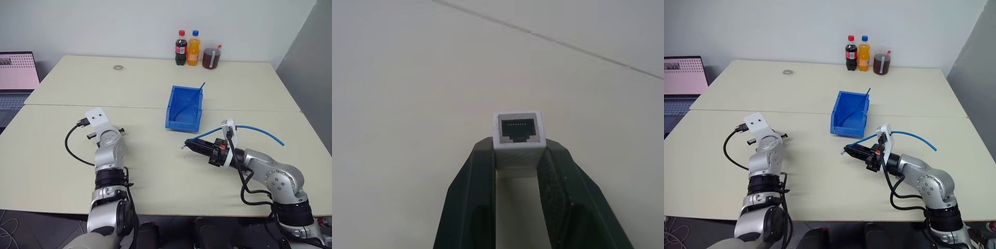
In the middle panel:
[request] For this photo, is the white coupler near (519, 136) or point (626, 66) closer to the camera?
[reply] white coupler near (519, 136)
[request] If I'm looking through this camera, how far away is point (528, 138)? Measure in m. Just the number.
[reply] 0.082
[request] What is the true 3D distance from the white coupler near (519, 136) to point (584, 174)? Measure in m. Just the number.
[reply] 0.028
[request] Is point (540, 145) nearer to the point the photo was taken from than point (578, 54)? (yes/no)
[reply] yes
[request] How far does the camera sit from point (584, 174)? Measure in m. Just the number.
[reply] 0.067
